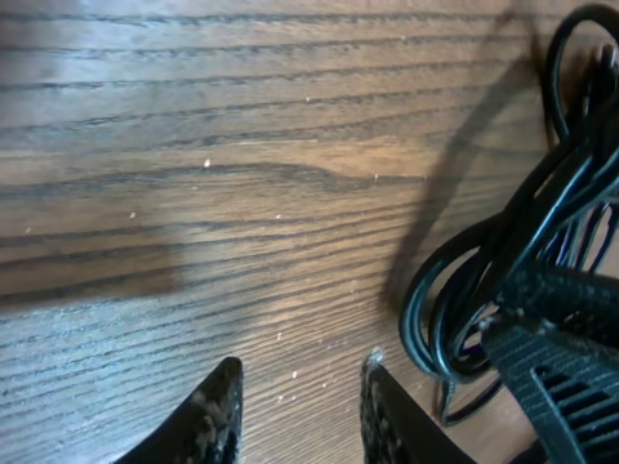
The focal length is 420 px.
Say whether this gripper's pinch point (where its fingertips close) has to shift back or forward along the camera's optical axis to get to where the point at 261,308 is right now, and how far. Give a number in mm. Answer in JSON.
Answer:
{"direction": "forward", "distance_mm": 29}

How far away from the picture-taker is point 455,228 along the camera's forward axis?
0.168 meters

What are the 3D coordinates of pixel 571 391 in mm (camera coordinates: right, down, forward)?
(75, 46, 119)

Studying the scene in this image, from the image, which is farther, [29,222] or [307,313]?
[307,313]

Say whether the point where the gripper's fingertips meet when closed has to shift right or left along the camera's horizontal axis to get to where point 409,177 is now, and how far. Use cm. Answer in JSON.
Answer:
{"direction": "right", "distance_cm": 3.4}

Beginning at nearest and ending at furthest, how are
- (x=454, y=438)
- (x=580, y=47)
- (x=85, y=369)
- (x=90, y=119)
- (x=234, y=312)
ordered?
(x=90, y=119), (x=85, y=369), (x=234, y=312), (x=580, y=47), (x=454, y=438)

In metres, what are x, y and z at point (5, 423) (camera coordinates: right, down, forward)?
(-0.068, 0.043, 0.093)

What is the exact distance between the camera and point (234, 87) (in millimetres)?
90

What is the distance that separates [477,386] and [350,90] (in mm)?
222

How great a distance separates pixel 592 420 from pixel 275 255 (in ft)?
0.339

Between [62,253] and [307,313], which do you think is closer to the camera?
[62,253]

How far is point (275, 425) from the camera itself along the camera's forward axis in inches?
6.12

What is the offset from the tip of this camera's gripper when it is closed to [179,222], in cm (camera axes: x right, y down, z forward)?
(-2.9, -3.6, 0.1)

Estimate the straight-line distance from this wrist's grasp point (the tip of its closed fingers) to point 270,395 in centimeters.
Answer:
5.7

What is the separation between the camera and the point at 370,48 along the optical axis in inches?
4.15

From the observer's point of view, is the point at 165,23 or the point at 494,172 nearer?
the point at 165,23

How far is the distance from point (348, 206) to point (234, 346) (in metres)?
0.054

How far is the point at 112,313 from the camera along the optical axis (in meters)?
0.096

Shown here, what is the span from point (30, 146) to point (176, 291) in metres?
0.046

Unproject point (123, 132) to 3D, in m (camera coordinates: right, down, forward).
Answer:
(-0.036, -0.019, 0.081)

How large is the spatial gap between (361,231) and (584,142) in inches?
3.00

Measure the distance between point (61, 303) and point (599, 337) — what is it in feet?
0.529

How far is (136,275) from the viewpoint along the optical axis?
0.096m

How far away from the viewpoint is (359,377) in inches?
6.92

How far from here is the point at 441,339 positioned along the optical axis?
158mm

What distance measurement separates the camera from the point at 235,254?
110mm

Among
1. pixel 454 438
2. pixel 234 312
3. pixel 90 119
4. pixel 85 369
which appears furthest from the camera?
pixel 454 438
